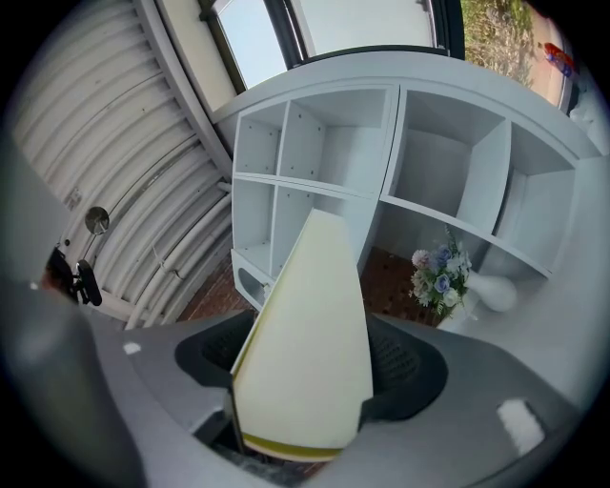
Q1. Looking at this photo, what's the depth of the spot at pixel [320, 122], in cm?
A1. Close to 47.7 centimeters.

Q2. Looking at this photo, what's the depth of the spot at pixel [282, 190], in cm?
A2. Close to 47.6 centimeters.

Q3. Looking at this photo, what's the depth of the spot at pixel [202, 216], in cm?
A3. Close to 134.8 centimeters.

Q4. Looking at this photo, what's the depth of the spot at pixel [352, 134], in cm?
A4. Close to 47.8 centimeters.

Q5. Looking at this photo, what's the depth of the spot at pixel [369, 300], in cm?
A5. Close to 84.6 centimeters.

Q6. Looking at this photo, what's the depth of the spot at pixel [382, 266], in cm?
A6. Close to 94.9 centimeters.

